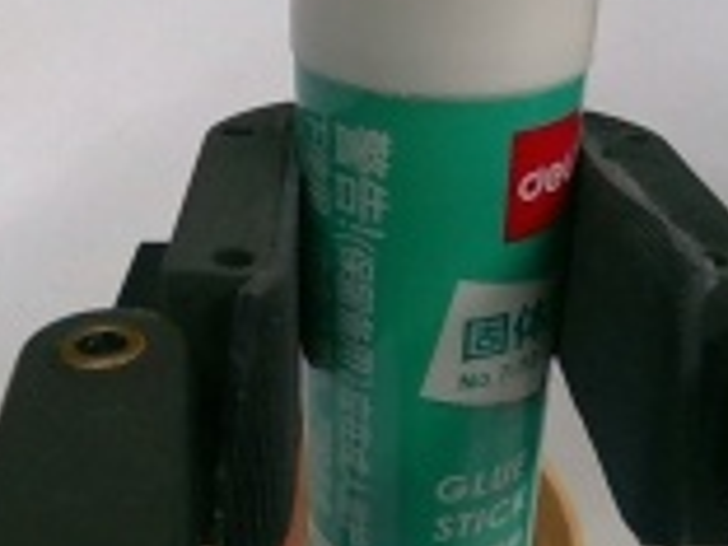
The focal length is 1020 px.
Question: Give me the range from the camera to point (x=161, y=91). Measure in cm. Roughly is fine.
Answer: Around 31 cm

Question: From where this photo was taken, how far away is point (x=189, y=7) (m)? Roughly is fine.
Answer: Around 0.34 m

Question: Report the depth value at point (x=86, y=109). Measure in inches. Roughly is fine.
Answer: Around 12 in

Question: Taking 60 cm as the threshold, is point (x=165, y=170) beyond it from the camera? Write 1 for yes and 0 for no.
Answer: 0

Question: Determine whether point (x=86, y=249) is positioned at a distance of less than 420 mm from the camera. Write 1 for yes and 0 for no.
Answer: 1

